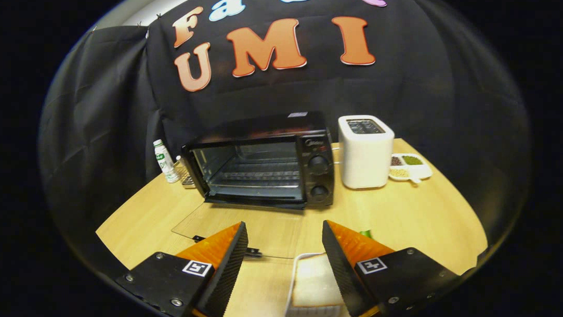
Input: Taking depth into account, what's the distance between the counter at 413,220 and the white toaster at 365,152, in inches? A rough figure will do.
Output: Approximately 8 in.
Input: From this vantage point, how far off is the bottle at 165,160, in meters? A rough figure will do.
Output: The camera is 0.52 m from the bottle at 165,160.
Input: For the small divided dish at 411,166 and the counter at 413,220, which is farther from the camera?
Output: The farther one is the small divided dish.
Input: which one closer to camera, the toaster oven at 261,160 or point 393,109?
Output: The toaster oven at 261,160 is in front.
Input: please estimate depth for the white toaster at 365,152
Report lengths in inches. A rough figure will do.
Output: It's about 13 in away.
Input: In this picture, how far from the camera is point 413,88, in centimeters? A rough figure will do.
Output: I'd estimate 51 cm.
